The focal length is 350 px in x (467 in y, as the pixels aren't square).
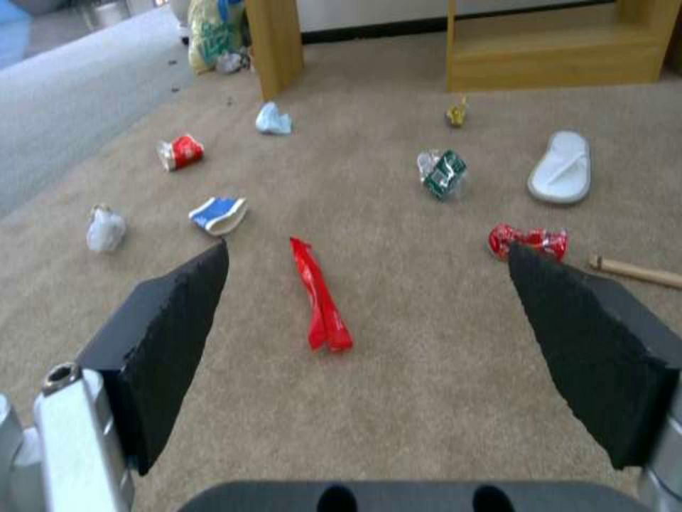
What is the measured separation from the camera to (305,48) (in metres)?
1.784

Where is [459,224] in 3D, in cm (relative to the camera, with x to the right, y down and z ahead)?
(24.2, -4.8, 69.4)

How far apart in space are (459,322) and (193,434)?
1.370 ft

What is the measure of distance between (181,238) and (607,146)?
1021mm

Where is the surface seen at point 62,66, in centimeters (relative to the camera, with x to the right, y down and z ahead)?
(-206.8, -105.1, 251.0)

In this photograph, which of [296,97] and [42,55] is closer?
[296,97]

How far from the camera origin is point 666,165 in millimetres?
715

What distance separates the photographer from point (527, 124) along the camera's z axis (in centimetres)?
91.8

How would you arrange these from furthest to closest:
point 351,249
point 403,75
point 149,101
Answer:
point 149,101, point 403,75, point 351,249

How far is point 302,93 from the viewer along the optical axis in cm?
134.1

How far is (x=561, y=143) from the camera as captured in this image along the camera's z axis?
777 millimetres

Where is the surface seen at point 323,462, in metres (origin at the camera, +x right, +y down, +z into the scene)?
(-0.022, 0.198, 0.434)

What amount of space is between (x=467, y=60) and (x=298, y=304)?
0.846 meters

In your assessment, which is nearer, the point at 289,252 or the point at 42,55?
the point at 289,252

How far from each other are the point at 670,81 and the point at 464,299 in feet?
3.028

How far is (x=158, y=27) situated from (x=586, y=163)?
3478 millimetres

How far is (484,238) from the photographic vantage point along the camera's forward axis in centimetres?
65.5

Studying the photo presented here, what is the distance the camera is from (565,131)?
864 millimetres

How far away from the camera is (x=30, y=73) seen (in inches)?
97.19

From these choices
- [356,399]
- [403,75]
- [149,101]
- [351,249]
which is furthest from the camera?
[149,101]

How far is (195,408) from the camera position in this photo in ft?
1.682

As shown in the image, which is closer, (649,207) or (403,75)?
(649,207)

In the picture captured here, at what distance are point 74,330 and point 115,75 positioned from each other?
1.917 meters
